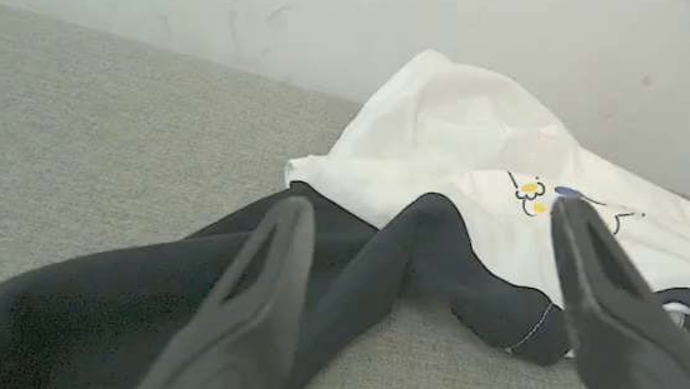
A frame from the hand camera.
The distance separating the spot at pixel (503, 348) and the garment at (458, 168) is roughly 12 cm.
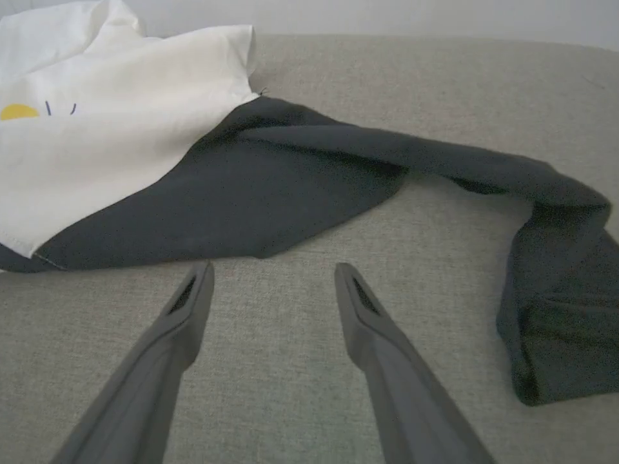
The distance separating the sleeve at (444, 168) and the spot at pixel (401, 146) is roughly 3 cm.
